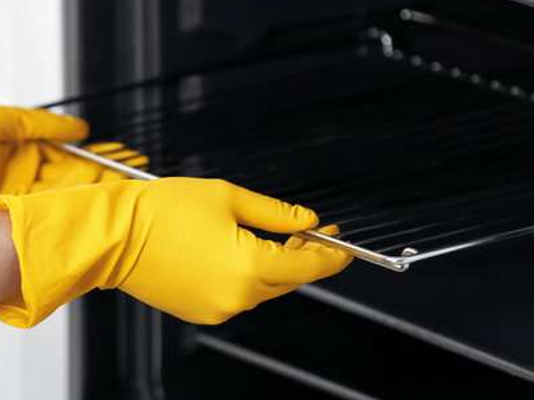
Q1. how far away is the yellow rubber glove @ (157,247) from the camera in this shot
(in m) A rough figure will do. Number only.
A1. 1.5

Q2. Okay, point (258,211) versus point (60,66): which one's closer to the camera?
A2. point (258,211)

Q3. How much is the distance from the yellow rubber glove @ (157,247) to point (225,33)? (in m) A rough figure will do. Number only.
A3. 0.4

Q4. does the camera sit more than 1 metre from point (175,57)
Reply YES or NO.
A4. YES

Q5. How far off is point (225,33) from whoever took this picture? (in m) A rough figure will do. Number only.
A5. 1.8

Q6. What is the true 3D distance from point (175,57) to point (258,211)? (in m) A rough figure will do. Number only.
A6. 0.4

